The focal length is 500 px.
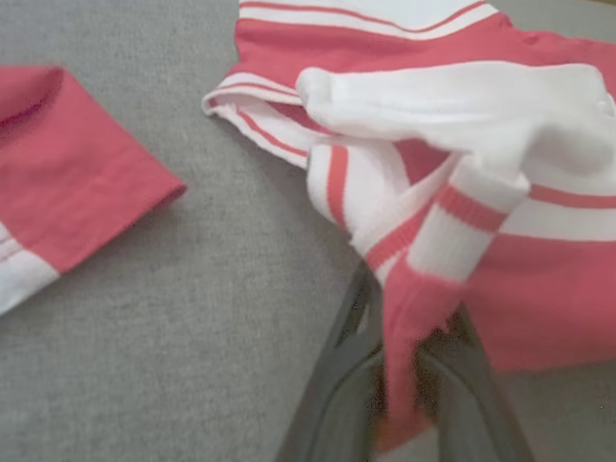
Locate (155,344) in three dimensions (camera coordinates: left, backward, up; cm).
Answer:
(4.1, -14.8, -3.2)

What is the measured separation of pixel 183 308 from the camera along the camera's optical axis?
15.6 cm

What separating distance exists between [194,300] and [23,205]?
0.05 metres

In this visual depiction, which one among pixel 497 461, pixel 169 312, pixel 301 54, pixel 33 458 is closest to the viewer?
pixel 497 461

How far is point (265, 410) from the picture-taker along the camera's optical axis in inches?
5.61

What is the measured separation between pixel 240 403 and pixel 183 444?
0.02 m

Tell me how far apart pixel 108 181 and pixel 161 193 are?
15mm

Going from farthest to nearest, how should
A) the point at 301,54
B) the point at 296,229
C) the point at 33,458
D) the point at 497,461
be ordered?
1. the point at 301,54
2. the point at 296,229
3. the point at 33,458
4. the point at 497,461

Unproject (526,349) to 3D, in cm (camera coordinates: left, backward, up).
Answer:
(-5.3, -11.4, -2.9)

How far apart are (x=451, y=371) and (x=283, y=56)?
0.19 m

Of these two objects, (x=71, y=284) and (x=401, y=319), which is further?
(x=71, y=284)

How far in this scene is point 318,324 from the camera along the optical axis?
159 millimetres

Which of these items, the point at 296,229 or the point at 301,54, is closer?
the point at 296,229

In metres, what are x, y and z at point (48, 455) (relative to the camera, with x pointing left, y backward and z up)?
(0.061, -0.130, -0.053)

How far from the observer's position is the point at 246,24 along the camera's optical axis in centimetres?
23.8

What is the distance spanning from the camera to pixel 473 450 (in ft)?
0.20

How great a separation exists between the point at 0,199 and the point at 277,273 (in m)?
0.08

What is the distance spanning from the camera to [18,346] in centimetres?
14.3

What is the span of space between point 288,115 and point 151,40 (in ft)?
0.28

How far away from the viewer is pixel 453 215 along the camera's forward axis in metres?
0.07

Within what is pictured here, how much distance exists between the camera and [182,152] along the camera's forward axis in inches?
7.65

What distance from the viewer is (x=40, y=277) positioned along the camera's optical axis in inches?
5.74

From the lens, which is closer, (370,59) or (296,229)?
(296,229)
